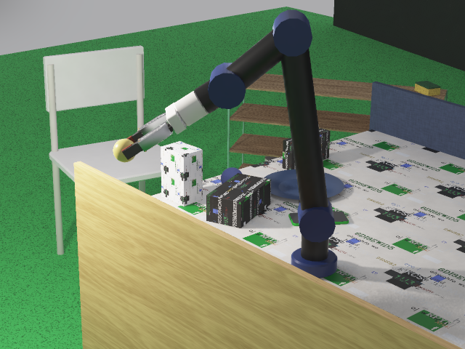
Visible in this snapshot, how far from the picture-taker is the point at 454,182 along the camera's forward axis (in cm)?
294.5

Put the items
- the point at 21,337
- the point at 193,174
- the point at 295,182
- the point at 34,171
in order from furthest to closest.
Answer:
1. the point at 34,171
2. the point at 21,337
3. the point at 295,182
4. the point at 193,174

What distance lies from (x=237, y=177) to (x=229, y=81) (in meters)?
0.58

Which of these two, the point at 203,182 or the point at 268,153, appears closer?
the point at 203,182

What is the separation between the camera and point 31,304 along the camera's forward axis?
3721 millimetres

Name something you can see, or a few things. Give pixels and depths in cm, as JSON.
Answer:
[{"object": "box", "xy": [182, 173], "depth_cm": 271.7}]

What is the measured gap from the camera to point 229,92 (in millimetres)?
2227

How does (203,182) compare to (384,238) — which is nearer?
(384,238)

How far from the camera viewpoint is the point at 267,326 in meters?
2.14

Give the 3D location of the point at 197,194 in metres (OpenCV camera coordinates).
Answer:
(-0.098, 0.057, 2.775)

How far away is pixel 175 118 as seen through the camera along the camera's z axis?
223.4 cm

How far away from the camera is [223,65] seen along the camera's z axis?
2273 millimetres

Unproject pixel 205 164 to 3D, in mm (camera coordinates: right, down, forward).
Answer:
(-140, -52, 5153)

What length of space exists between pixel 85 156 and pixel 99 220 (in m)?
1.36

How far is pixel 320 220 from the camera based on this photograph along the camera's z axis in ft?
7.55

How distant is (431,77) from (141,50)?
10.901ft

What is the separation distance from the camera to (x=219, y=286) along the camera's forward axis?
224.4 cm

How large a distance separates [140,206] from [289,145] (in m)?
0.72
